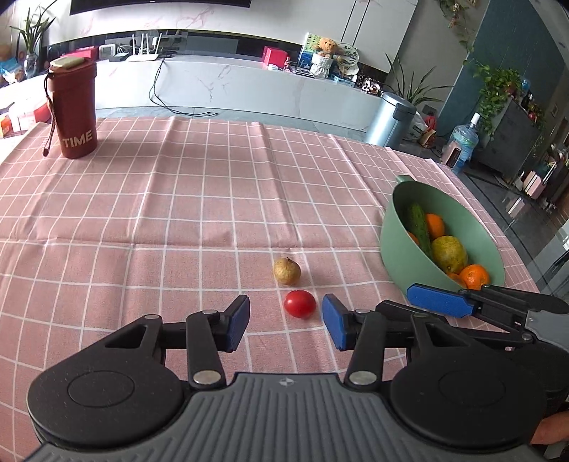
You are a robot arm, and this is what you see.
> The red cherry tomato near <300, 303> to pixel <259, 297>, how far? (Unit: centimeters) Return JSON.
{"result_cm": 4.2}
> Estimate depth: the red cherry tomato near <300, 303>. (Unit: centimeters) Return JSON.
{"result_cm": 23.4}
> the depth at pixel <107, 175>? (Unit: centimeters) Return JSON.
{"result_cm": 30.8}
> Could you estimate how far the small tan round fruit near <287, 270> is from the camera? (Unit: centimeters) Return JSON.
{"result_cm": 25.4}
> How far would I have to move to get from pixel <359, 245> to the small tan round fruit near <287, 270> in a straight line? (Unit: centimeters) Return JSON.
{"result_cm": 12.5}
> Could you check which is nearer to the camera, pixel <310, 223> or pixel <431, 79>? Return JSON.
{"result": "pixel <310, 223>"}
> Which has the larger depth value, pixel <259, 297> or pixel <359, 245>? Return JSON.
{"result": "pixel <359, 245>"}
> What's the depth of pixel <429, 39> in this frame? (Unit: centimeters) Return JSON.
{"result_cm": 147.6}
